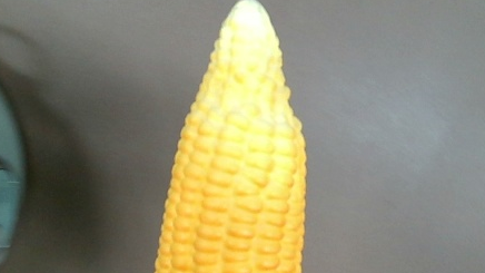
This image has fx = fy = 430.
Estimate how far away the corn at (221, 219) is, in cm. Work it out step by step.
True span ~ 4.0 cm
Opposite edges: (163, 216), (303, 225)
Span in the image = sqrt((303 - 163)**2 + (225 - 216)**2) = 140 px
Depth = focal length * true span / span in the image = 430 * 4.0 / 140 = 12.3 cm
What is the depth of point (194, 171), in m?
0.117
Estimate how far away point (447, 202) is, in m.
0.375
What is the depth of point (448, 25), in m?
0.347
